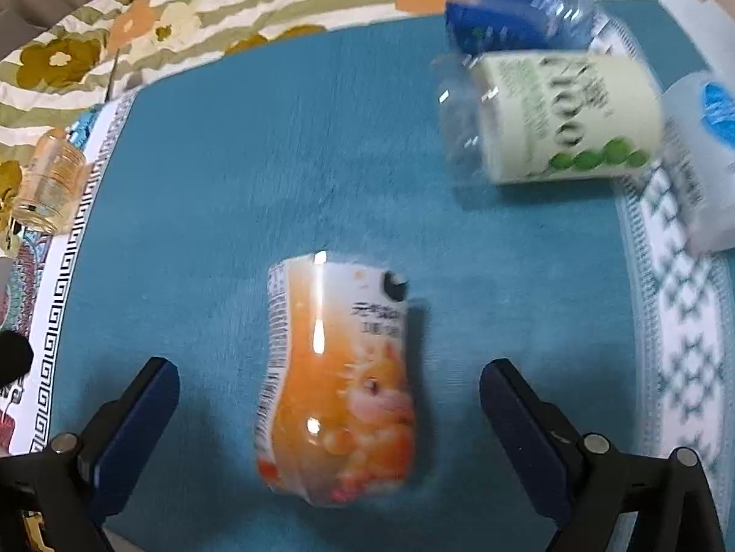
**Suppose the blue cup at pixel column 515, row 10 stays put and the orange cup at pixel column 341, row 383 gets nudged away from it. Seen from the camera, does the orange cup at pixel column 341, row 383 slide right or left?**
left

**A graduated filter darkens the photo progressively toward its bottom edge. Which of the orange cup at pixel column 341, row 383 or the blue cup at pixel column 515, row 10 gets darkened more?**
the orange cup

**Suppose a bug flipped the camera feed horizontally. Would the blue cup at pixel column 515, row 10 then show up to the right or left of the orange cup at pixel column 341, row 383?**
left

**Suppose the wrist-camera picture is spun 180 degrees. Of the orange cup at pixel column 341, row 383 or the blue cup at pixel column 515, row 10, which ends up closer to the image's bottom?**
the blue cup

